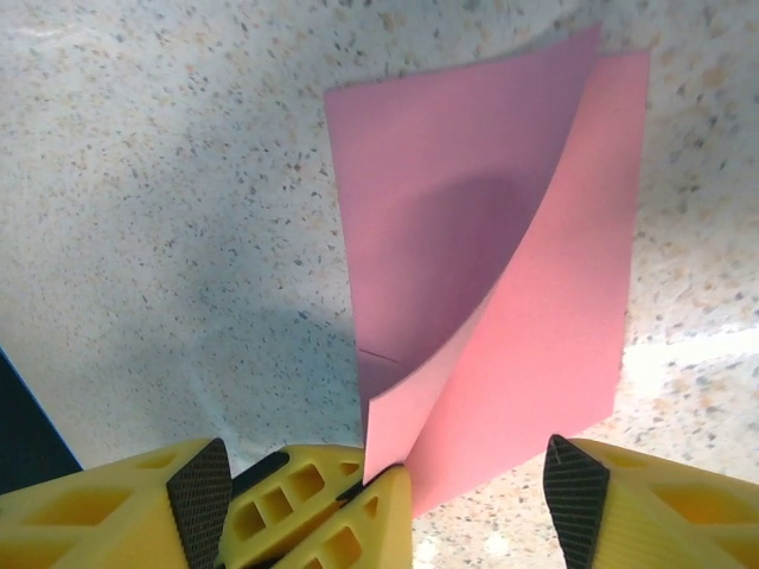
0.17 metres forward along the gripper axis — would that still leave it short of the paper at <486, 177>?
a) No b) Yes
a
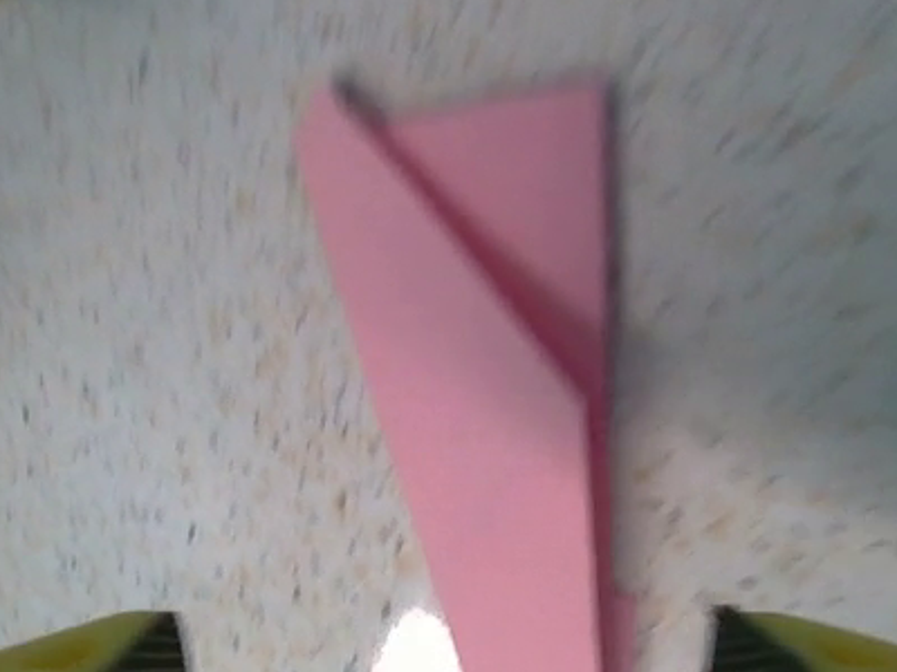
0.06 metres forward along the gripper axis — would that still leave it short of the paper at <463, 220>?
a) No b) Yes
b
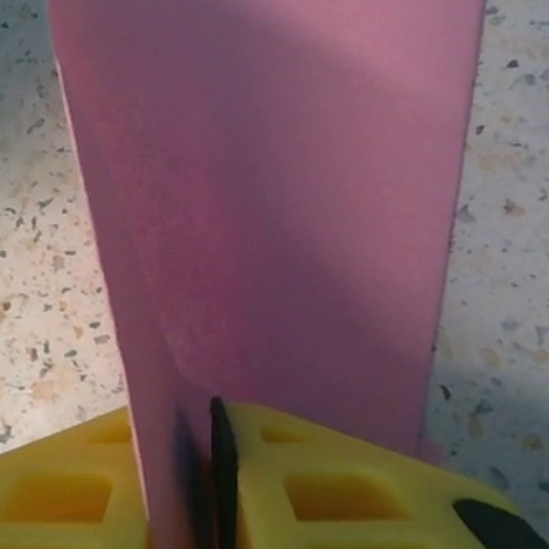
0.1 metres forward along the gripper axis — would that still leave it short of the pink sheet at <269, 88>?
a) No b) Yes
a
